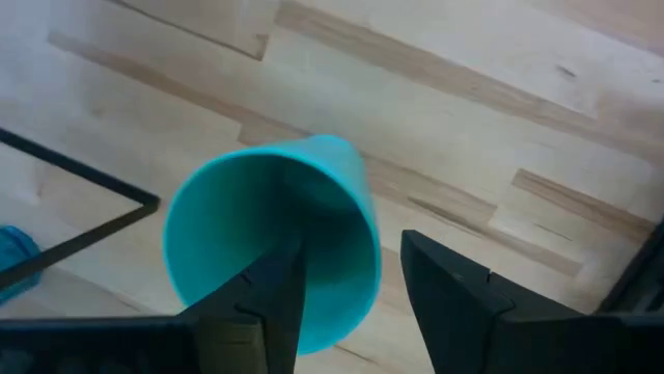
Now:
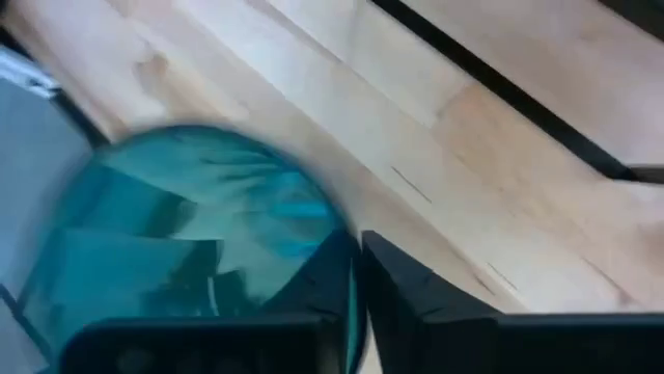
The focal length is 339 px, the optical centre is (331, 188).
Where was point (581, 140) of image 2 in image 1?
[131, 191]
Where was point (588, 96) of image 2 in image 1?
[119, 159]
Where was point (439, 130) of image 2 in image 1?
[47, 209]
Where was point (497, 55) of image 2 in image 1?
[53, 144]
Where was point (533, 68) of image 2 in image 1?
[79, 147]
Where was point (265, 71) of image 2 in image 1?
out of view
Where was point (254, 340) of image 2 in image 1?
on the gripper
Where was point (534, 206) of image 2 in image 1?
[129, 244]
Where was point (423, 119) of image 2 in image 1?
[34, 204]
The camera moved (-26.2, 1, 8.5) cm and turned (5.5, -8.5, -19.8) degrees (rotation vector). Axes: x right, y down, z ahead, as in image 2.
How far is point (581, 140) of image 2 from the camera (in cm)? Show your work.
Same point in image 1: (131, 191)
Lens distortion: small
Corrected for the turn = (131, 191) rotated by (-5.5, 8.5, 19.8) degrees = (198, 167)
Shift in x = 198 - 581 = -383 px
Pixels from centre = 198 - 331 = -133 px
Depth = (focal length × move right - pixels from centre × move ahead) / shift = (339 × (-26.2) - (-133) × 8.5) / (-383) = (-8881.8 - (-1130.5)) / (-383) = -7751.3 / (-383) = 20.2 cm
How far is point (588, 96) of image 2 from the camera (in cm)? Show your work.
Same point in image 1: (119, 159)
Lens distortion: small
Corrected for the turn = (119, 159) rotated by (-5.5, 8.5, 19.8) degrees = (199, 136)
Shift in x = 199 - 588 = -389 px
Pixels from centre = 199 - 331 = -132 px
Depth = (focal length × move right - pixels from centre × move ahead) / shift = (339 × (-26.2) - (-132) × 8.5) / (-389) = (-8881.8 - (-1122)) / (-389) = -7759.8 / (-389) = 19.9 cm
